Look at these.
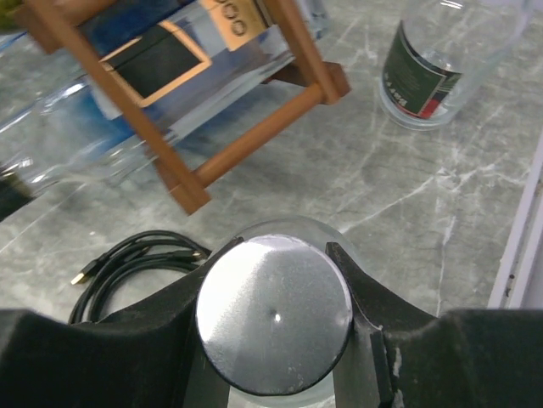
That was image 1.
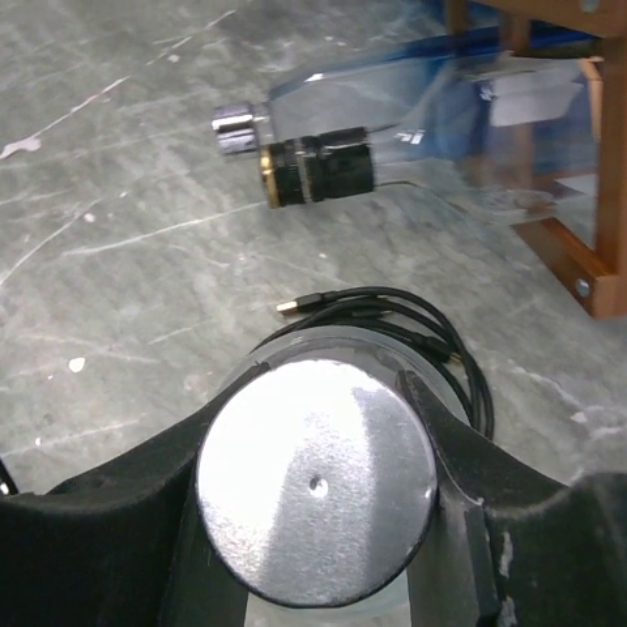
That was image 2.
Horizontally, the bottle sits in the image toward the right.
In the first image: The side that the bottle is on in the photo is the right.
